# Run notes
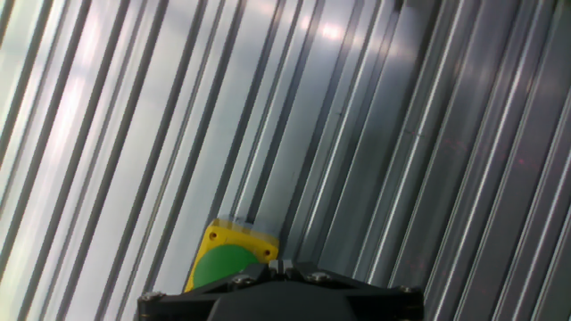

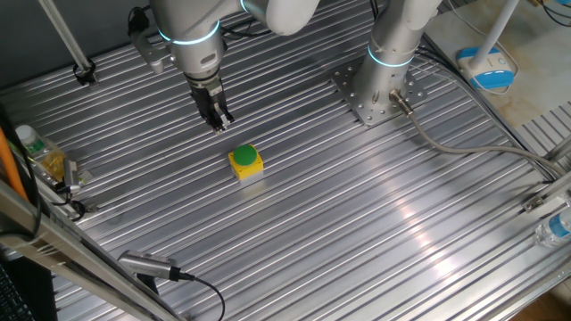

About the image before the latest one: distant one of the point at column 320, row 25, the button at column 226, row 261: point at column 320, row 25
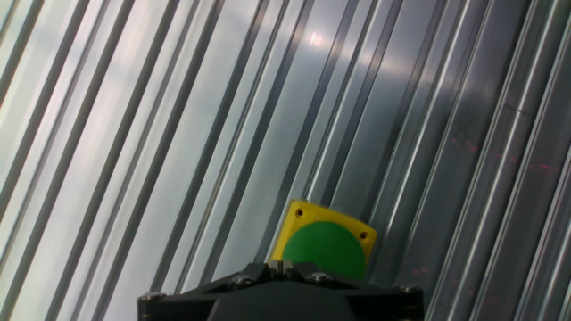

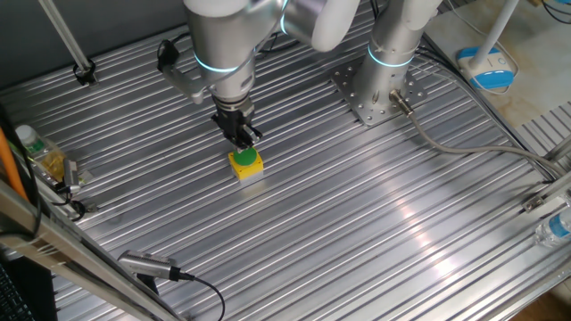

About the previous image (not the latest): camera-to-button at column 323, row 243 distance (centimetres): 28
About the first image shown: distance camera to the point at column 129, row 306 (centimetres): 42
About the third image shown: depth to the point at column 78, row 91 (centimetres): 38
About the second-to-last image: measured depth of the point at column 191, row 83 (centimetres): 38
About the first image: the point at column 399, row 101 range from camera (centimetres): 43
